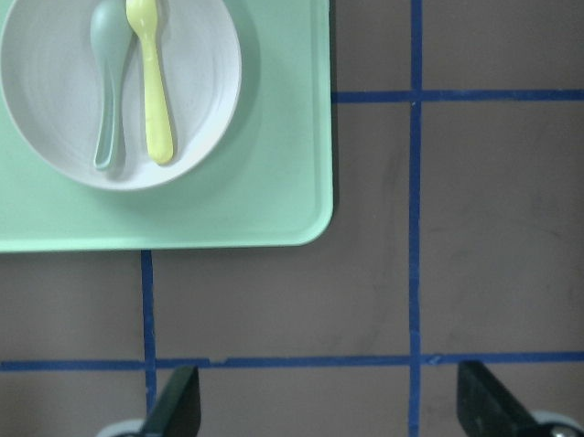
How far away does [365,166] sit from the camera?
382mm

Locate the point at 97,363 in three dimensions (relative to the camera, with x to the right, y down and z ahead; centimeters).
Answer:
(-18.0, 13.4, 39.2)

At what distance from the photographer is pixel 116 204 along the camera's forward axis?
38.0cm

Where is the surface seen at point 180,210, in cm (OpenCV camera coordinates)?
(-10.0, -0.7, 38.1)

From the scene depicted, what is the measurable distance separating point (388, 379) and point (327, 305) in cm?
9.3

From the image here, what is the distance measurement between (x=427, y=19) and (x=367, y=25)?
53 millimetres

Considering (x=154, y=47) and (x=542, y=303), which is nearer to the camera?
(x=154, y=47)

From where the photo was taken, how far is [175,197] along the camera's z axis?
1.247 feet

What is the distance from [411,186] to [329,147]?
83 millimetres

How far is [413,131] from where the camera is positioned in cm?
38.0

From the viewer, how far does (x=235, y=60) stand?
349 mm

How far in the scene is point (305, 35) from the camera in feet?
1.218

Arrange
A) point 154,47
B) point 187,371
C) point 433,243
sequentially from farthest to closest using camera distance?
point 433,243
point 154,47
point 187,371

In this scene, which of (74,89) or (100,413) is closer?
(74,89)

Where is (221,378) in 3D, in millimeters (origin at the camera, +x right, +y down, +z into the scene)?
(-66, 149, 395)

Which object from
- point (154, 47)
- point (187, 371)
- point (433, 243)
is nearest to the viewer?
point (187, 371)

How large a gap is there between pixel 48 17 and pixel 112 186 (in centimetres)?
15.1

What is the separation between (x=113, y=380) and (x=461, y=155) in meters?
0.381

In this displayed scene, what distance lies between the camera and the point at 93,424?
1.301 feet

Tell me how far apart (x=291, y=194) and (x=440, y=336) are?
19.3 cm

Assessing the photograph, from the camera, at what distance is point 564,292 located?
0.395m

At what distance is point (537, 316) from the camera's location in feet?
1.301

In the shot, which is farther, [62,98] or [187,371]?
[62,98]
